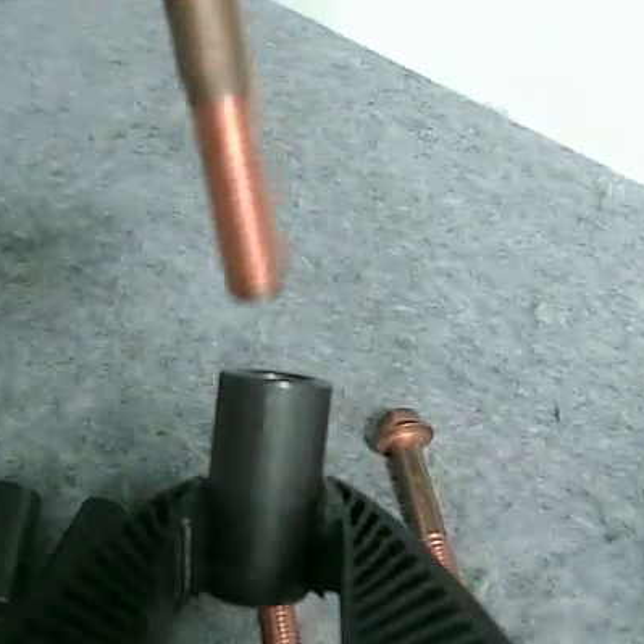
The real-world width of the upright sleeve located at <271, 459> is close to 2.0 cm.
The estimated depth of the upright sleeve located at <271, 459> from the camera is 12.2 cm.
